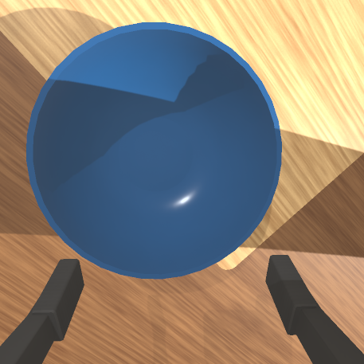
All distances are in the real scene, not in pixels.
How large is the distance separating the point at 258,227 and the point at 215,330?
0.311ft

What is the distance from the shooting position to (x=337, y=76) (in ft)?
0.676

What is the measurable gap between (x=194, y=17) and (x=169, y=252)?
15.5 cm

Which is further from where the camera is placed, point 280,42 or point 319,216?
point 319,216

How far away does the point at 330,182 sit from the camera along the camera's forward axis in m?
0.221

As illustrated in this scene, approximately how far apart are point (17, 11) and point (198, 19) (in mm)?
112

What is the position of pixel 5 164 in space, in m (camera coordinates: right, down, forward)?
(-0.116, -0.011, 0.177)

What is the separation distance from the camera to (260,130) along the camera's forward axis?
0.525 feet

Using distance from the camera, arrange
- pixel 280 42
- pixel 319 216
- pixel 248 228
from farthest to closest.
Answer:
pixel 319 216 → pixel 280 42 → pixel 248 228

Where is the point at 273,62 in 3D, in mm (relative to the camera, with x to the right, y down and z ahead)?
(66, -85, 196)

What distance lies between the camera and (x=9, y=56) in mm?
168

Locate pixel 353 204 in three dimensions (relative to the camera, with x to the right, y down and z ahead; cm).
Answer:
(14.4, 1.9, 22.8)

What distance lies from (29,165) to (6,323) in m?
0.140

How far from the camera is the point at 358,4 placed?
200 millimetres

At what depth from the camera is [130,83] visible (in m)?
0.167

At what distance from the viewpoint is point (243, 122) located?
169 millimetres

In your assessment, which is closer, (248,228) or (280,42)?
(248,228)

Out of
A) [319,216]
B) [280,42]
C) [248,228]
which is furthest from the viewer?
[319,216]

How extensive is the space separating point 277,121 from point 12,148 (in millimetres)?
166

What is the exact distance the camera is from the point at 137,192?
190 mm

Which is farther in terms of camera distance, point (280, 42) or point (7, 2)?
point (280, 42)

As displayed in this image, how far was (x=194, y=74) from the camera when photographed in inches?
6.44

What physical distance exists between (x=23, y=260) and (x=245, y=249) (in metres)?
0.166
